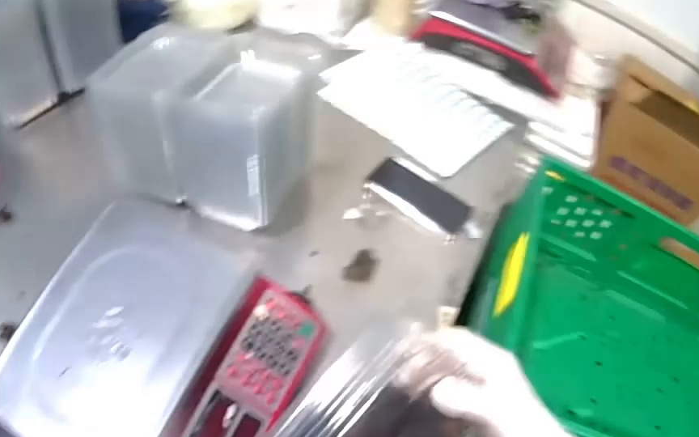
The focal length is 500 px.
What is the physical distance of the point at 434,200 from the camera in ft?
2.449

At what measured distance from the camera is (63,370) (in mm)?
430

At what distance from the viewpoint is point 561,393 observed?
65.3 centimetres

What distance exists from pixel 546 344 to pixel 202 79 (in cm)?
61.1

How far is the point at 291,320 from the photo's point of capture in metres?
0.548

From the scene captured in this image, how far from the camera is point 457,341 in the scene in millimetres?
339

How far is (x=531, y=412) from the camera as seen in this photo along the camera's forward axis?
1.032 feet

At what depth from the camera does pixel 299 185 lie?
0.700 m

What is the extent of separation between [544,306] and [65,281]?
2.237ft

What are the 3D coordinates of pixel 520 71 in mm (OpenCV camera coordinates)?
(319, -295, 896)

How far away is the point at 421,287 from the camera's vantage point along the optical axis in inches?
25.82

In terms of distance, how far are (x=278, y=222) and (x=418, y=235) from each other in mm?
197

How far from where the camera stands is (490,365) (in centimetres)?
32.5

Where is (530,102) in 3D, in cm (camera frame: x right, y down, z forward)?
(34.2, -23.7, 90.7)

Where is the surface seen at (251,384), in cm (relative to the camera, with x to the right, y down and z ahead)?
(-10.4, 17.1, 49.6)
